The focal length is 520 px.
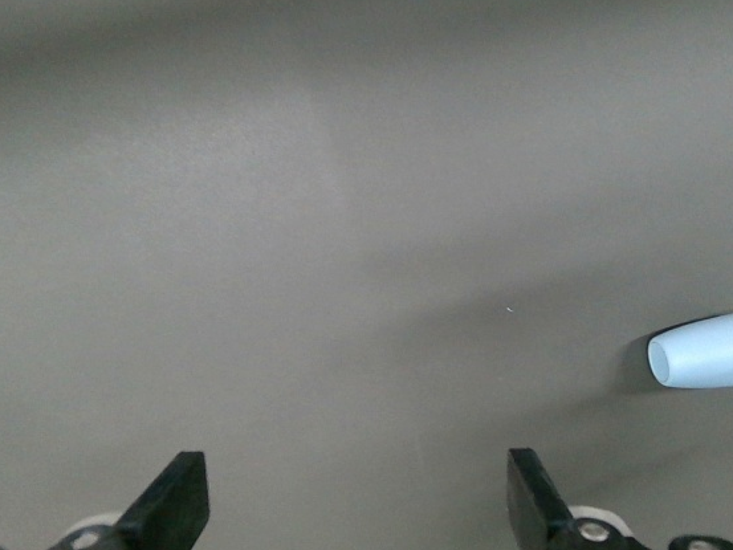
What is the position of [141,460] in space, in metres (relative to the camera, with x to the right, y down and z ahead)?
(-0.243, 0.201, 0.558)

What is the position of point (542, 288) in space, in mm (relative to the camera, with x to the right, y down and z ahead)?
(189, 14, 541)

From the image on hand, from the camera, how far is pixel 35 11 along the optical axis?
47.8 centimetres

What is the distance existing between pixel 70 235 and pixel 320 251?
0.794ft

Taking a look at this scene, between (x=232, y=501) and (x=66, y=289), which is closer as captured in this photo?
(x=66, y=289)

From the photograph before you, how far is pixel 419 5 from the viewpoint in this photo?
1.600 feet

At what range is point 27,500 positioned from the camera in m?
0.562

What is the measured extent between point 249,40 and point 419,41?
0.524ft

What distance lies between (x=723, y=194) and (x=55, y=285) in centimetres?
69.7

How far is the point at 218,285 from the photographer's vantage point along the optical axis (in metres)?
0.527

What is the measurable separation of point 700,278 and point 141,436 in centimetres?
63.2

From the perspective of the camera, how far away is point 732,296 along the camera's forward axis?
0.552 metres

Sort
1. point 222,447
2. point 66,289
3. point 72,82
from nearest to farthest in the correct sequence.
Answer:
point 72,82
point 66,289
point 222,447

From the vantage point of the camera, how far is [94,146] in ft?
1.639

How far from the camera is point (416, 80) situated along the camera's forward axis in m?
0.499

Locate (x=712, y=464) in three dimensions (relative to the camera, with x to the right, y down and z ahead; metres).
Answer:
(0.417, 0.228, 0.589)

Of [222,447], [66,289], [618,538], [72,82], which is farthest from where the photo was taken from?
[222,447]

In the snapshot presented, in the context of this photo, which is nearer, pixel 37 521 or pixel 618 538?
pixel 618 538

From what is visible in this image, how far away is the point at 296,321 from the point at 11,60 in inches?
13.87

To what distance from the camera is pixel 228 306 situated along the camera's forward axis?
53.1cm

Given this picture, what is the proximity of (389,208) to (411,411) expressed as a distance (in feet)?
0.729

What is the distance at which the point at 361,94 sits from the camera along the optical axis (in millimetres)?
500
